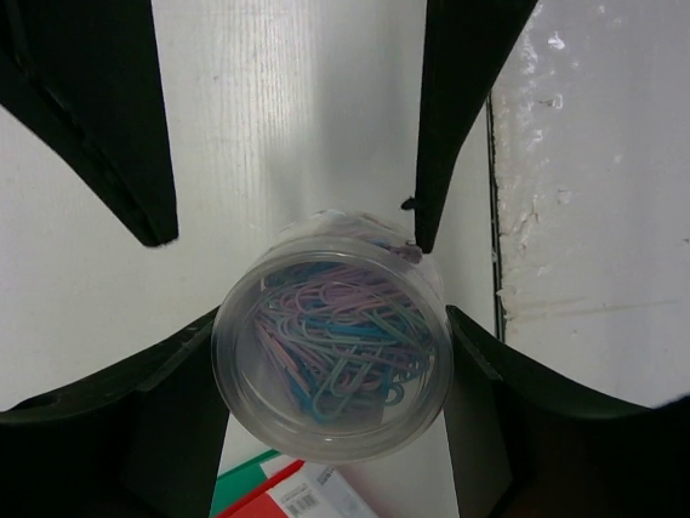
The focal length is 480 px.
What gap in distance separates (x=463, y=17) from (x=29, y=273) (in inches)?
14.91

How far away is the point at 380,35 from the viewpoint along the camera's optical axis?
0.346 meters

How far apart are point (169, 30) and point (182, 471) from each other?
33.2 cm

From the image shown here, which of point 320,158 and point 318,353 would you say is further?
point 320,158

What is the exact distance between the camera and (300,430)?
0.127m

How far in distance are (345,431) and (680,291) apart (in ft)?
1.195

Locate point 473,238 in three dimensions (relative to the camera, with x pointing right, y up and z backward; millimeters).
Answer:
(99, 16, -364)

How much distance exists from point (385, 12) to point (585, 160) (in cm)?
18.7

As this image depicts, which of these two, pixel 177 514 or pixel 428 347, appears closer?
pixel 177 514

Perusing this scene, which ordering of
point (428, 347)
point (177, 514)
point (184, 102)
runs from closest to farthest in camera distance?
point (177, 514)
point (428, 347)
point (184, 102)

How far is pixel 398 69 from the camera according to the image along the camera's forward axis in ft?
1.144

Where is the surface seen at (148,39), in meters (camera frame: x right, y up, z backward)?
(-0.053, 0.059, -0.127)

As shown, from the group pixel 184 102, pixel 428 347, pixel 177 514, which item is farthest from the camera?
pixel 184 102

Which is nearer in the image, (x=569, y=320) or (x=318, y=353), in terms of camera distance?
(x=318, y=353)

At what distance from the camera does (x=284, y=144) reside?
0.352 meters

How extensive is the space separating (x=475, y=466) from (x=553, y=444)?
1.72 inches

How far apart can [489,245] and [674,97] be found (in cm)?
18.1

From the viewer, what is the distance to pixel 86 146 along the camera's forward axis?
10.9 cm

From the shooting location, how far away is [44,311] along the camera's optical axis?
359mm

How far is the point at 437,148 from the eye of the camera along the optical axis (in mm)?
106

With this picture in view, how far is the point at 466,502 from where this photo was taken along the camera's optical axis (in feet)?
0.354

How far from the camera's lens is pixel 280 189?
355mm

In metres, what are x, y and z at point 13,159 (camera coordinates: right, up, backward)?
(-0.241, 0.072, -0.347)
